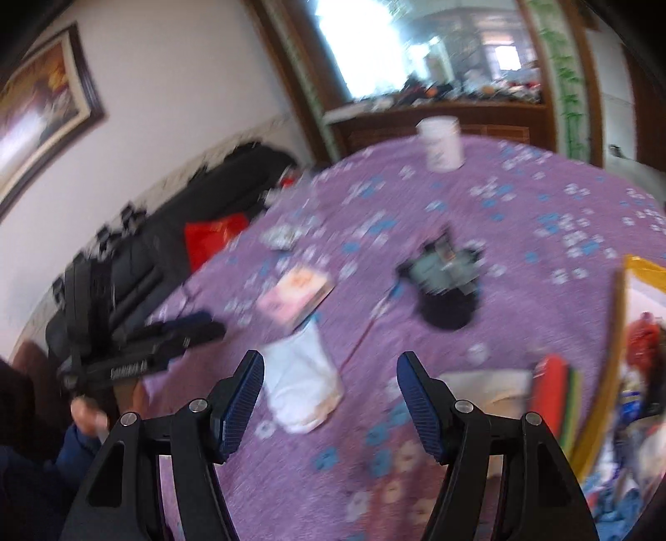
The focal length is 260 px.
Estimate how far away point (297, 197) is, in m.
0.41
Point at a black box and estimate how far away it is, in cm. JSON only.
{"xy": [447, 309], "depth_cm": 19.5}
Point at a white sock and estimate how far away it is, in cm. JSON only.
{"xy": [301, 385], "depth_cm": 19.0}
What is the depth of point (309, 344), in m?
0.25
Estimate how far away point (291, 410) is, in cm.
17.8
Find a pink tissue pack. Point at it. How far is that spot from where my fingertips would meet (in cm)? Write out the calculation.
Where the fingertips would meet: pixel (330, 358), depth ≈ 12.9 cm
Pink tissue pack: pixel (295, 300), depth ≈ 28.1 cm
Forward = object depth - fingertip depth = 28.1 - 12.9 = 15.2 cm
Right of the fingertips ≈ -3.8 cm
Down from the fingertips ≈ -2.3 cm
Distance = sqrt(forward^2 + right^2 + down^2) = sqrt(15.2^2 + (-3.8)^2 + (-2.3)^2) = 15.8 cm
